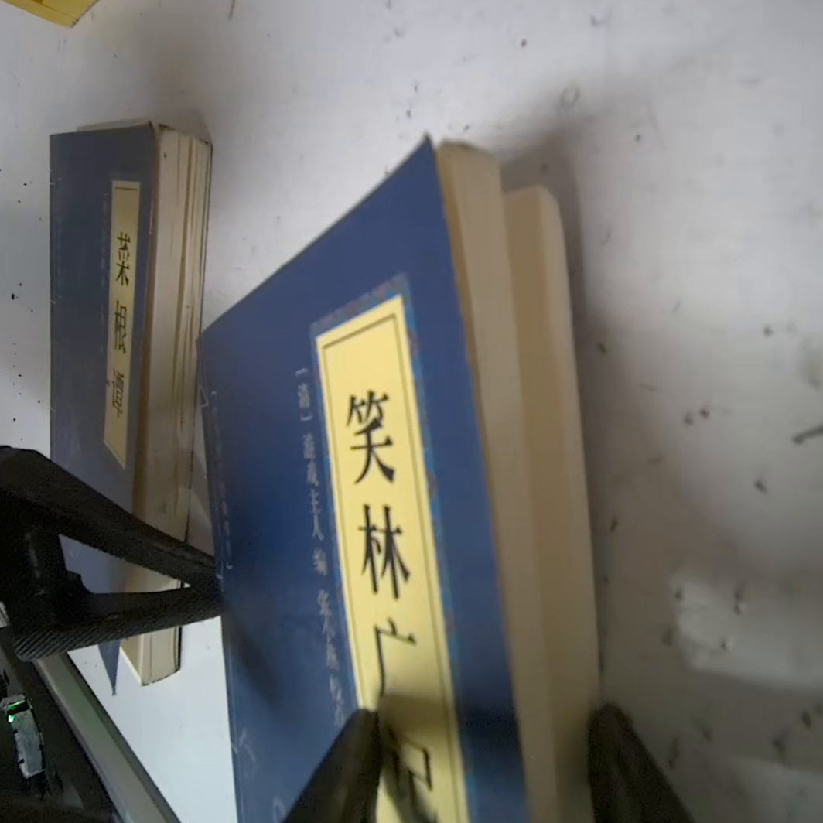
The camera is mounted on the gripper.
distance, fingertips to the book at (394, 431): 5 cm.
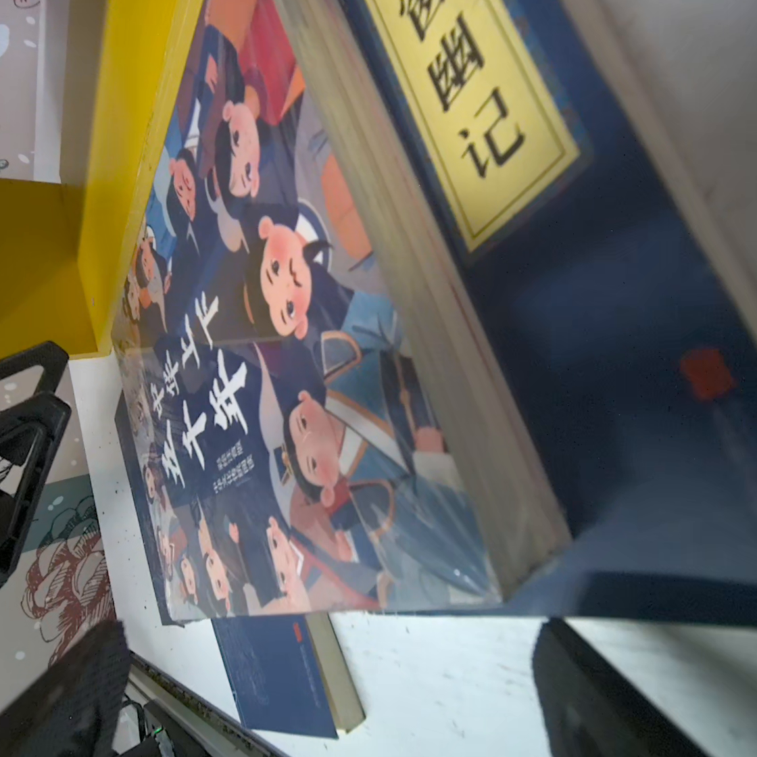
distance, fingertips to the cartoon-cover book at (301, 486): 4 cm.
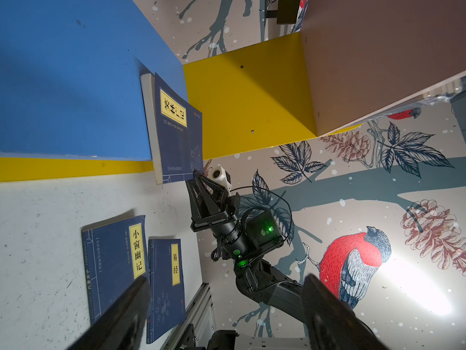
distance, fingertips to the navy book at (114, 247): 31 cm.
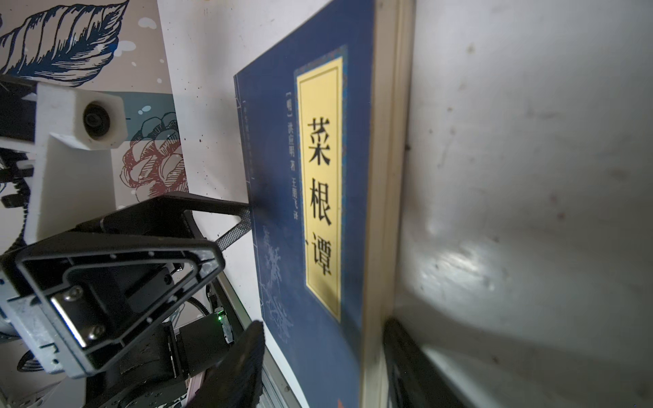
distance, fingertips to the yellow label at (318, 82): 9 cm.
